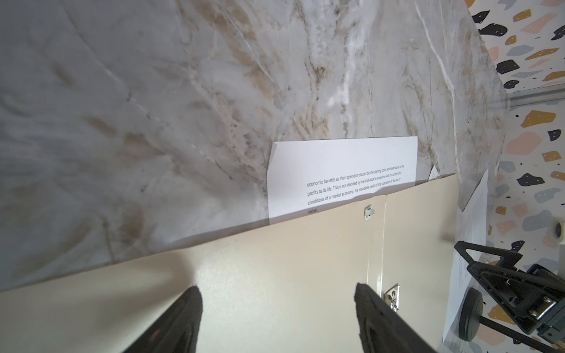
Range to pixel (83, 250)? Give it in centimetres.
8.0 centimetres

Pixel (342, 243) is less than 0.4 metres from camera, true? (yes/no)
Yes

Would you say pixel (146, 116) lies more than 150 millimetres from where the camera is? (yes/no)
No

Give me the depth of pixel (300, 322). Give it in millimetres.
152 millimetres

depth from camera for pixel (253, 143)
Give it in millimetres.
117 millimetres

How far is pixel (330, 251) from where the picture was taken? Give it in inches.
6.4 inches

